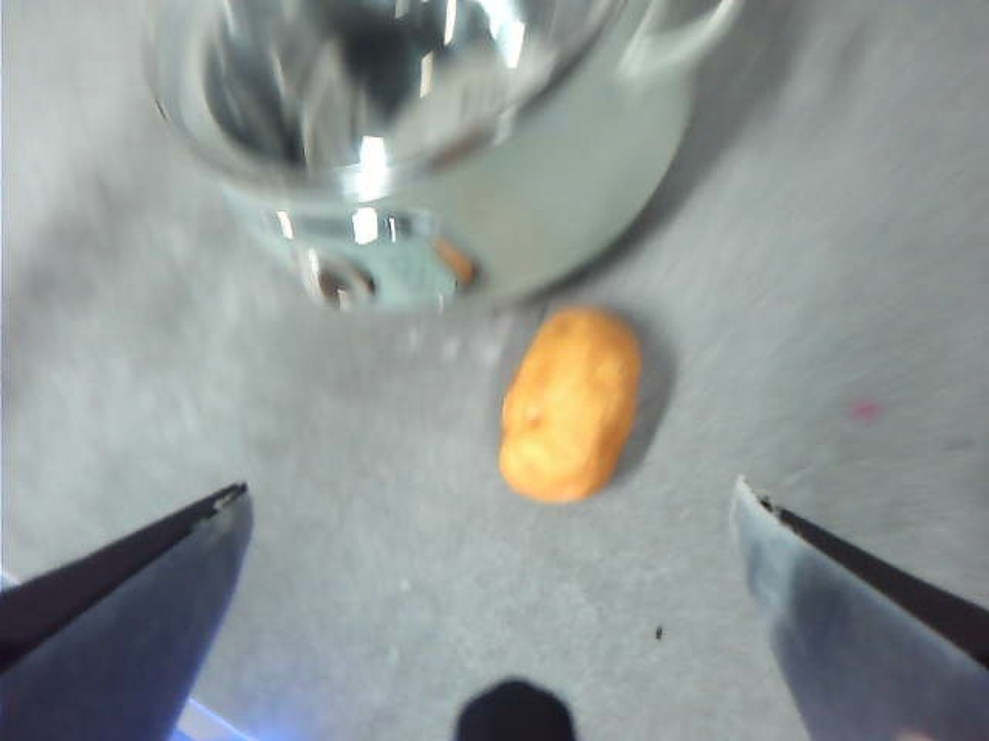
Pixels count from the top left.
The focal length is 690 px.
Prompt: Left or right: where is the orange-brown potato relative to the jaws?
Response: Right

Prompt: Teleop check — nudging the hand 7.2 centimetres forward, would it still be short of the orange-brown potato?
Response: Yes

